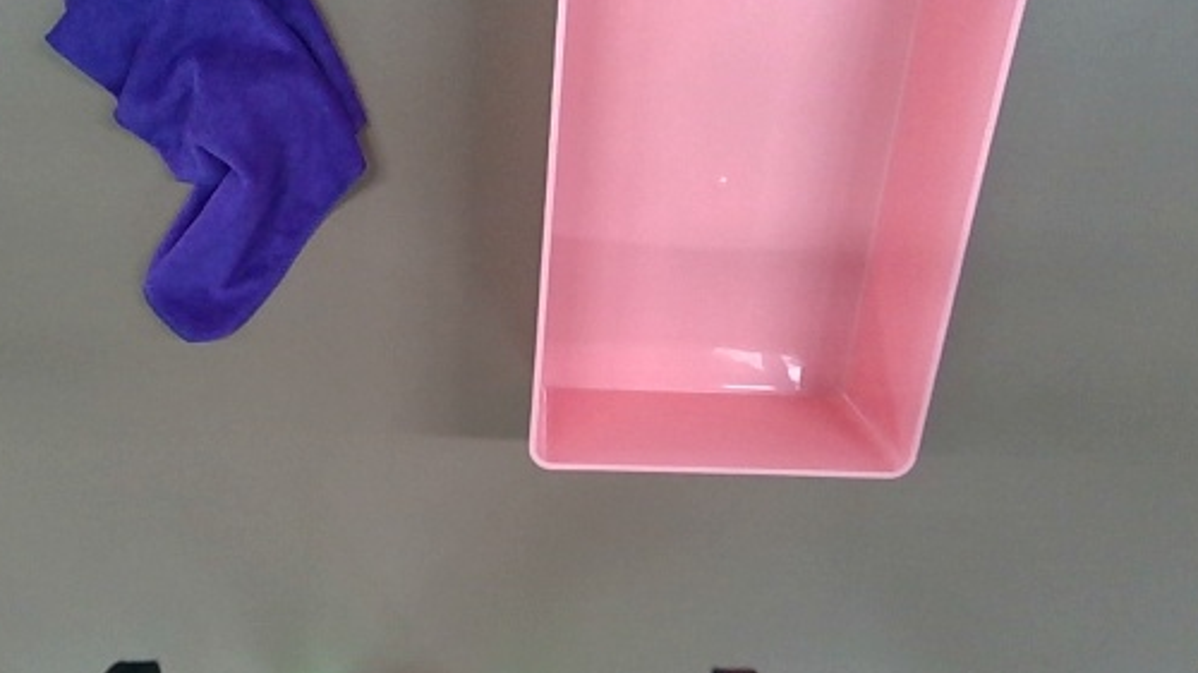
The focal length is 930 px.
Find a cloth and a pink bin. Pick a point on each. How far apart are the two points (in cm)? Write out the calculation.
Cloth: pixel (190, 22), depth: about 54.3 cm
Pink bin: pixel (779, 75), depth: about 57.4 cm
Gap across the image: about 35.6 cm
Depth gap = 57.4 - 54.3 = 3.1 cm
Straight-line distance = sqrt(gap across the image^2 + depth gap^2) = sqrt(35.6^2 + 3.1^2) = 35.7 cm
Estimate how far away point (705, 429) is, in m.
0.606
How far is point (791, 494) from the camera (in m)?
0.690
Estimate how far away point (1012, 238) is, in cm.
62.1
